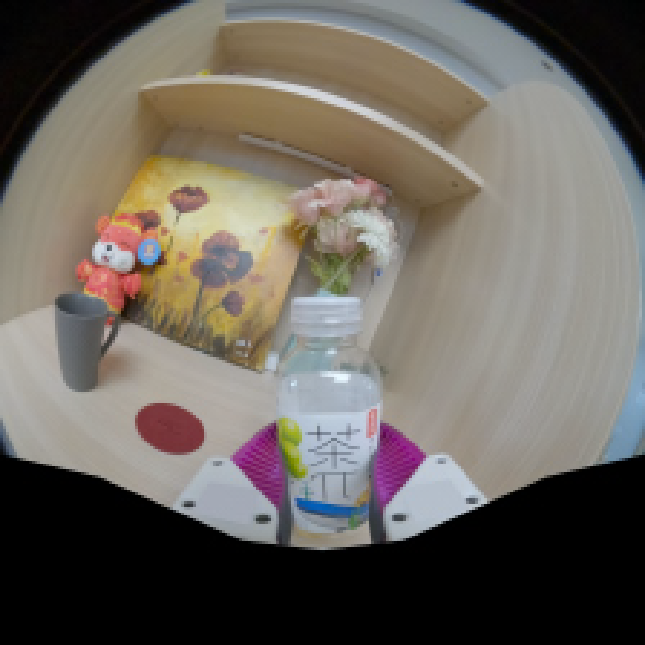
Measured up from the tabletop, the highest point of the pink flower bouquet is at forty centimetres.
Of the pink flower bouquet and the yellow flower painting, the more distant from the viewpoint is the yellow flower painting.
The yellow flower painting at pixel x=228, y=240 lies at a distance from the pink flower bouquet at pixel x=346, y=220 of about twenty-five centimetres.
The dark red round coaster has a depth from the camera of twenty-three centimetres.
